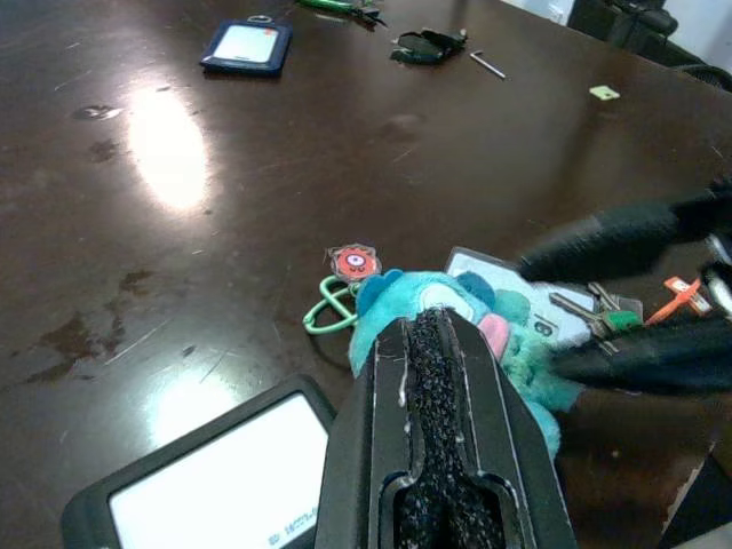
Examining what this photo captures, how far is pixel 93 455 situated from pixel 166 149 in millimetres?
211

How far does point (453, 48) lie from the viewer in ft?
1.543

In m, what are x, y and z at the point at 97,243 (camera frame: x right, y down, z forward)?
(-0.145, -0.016, 0.249)

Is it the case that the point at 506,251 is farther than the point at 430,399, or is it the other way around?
the point at 506,251

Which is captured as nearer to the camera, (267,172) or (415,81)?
(267,172)

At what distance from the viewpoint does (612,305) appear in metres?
0.247

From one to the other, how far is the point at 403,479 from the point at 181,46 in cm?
46.4

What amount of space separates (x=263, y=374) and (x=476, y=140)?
24.7cm

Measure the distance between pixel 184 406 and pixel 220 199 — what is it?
0.135 meters

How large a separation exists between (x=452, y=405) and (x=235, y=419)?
138 millimetres

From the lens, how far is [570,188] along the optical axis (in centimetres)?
32.3

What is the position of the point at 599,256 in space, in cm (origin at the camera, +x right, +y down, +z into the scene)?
(7.9, -0.5, 15.6)

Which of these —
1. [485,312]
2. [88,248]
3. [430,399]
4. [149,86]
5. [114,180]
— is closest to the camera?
[430,399]

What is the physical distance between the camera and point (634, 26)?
2.943 feet

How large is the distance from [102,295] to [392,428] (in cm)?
20.5

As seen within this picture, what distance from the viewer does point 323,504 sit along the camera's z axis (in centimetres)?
6.5

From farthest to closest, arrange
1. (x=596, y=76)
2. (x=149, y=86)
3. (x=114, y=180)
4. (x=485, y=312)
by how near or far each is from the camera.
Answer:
(x=596, y=76) → (x=149, y=86) → (x=114, y=180) → (x=485, y=312)

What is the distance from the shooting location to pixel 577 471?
18.9cm

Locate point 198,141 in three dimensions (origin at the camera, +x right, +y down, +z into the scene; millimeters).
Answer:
(-119, -92, 326)

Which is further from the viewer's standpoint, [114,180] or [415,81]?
[415,81]

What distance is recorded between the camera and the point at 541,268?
0.162m

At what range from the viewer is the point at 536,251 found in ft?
0.535

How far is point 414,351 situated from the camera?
0.279ft
